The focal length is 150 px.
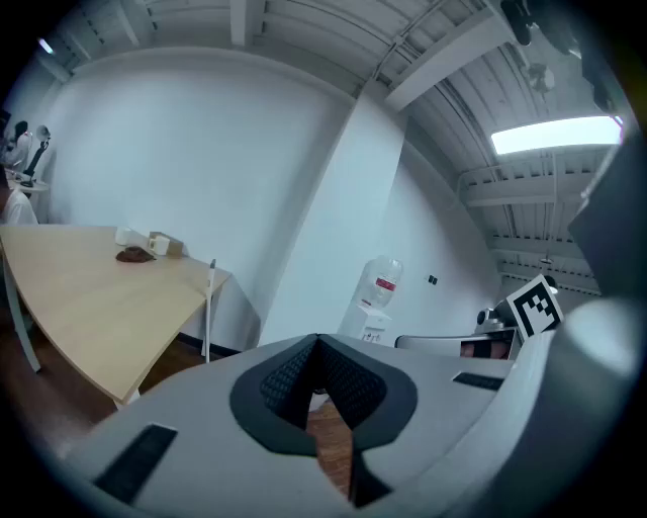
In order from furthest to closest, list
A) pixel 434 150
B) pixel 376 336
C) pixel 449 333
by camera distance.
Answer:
pixel 449 333 > pixel 434 150 > pixel 376 336

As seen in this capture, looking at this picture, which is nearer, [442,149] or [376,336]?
[376,336]

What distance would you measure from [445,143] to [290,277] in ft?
8.286

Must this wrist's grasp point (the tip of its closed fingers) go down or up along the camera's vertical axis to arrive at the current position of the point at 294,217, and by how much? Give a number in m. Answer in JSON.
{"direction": "up", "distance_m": 0.363}

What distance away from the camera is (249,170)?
981mm

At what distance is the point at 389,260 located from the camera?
1.266 meters

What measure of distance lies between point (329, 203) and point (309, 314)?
0.752 metres

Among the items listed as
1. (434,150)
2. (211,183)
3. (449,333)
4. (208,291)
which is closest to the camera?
(208,291)

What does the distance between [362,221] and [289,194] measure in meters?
0.584

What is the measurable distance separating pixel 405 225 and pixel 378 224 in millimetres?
700

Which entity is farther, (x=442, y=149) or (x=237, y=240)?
(x=442, y=149)

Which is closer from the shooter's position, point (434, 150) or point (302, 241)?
point (302, 241)

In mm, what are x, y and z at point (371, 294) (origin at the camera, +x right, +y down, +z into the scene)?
(419, 324, 1245)

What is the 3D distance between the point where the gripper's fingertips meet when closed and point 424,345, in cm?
11.1

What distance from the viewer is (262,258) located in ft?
3.604

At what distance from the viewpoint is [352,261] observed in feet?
3.516

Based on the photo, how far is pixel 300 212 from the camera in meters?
1.157

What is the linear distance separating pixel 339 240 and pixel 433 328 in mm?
2437

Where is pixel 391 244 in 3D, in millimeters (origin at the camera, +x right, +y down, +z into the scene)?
(735, -135, 1530)

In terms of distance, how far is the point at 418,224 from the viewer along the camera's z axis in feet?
5.427

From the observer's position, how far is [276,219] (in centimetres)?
110.0

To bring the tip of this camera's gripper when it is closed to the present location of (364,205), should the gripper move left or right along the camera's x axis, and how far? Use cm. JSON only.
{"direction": "right", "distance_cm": 29.8}

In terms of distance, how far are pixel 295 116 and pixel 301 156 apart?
40.1cm

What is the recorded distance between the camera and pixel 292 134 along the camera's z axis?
1.045 m

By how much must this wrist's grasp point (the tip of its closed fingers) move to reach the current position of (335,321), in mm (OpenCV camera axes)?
(87, 426, 973)

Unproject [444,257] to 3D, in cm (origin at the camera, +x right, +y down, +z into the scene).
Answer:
(184.9, 0.7, 195.5)

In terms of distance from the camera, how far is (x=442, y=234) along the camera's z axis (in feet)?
6.160
